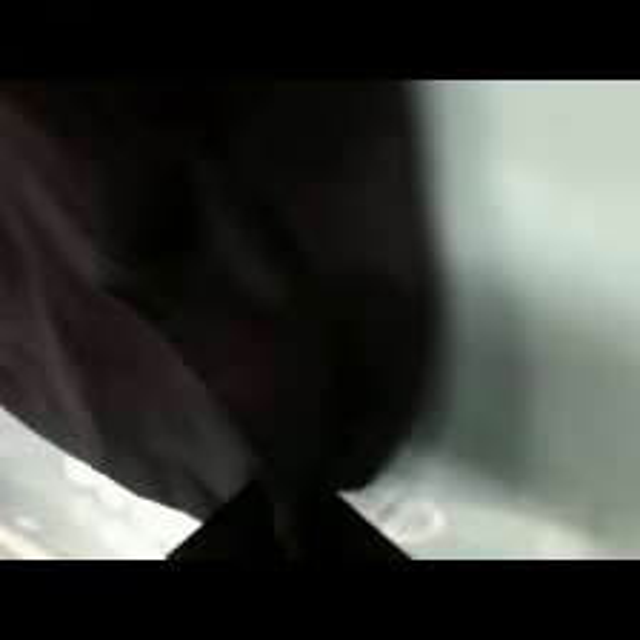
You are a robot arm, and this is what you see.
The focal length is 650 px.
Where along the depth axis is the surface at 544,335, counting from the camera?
11.8 cm
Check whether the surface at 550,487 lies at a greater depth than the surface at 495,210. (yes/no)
yes
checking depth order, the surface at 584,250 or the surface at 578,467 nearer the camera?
the surface at 584,250
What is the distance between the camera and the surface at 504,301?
12.1 cm
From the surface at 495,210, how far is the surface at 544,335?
2.5 cm
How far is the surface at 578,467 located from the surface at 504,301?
4.0 cm
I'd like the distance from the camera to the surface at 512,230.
11.2 cm
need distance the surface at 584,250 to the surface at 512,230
1.2 cm
